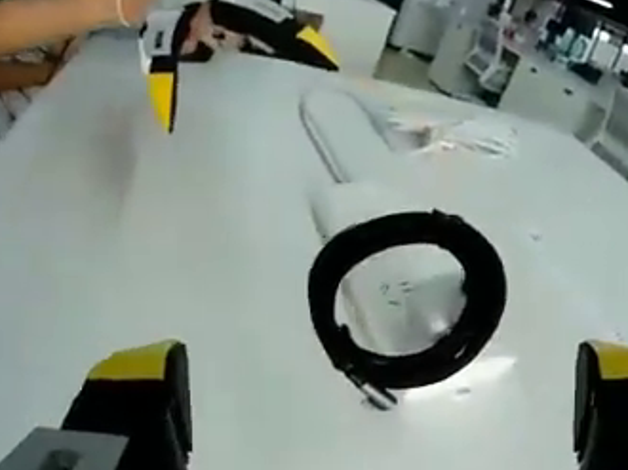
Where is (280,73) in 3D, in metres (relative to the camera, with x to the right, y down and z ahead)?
(-0.064, -0.275, 0.655)

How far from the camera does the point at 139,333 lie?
23.6 cm

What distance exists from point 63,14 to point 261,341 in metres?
0.39

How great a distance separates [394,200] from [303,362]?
18.6 cm

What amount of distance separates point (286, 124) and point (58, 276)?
348 millimetres

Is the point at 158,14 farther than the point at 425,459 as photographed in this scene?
Yes

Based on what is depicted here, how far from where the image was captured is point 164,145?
39.7 centimetres

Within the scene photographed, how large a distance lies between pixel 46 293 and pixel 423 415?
26.1cm

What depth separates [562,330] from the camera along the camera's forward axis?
1.065 feet

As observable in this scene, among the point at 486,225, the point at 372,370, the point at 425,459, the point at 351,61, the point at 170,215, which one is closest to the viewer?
the point at 372,370

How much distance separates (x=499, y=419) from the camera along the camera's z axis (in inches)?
9.55

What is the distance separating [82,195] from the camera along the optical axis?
1.010 ft

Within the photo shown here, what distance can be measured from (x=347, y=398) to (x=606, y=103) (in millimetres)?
2843

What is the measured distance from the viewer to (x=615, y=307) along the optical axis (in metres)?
0.37

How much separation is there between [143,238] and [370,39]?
6.796 feet

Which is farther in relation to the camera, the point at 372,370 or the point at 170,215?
the point at 170,215

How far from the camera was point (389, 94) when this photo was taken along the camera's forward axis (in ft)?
2.35

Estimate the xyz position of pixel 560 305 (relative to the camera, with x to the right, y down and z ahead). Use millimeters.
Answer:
(247, 81, 354)

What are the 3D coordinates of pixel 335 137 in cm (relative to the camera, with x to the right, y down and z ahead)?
(2.7, -12.4, 50.7)

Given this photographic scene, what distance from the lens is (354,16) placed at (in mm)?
1925

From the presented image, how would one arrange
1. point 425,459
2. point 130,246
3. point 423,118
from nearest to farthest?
point 425,459 → point 130,246 → point 423,118

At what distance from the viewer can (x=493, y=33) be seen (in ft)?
9.82

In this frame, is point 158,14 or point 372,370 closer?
point 372,370
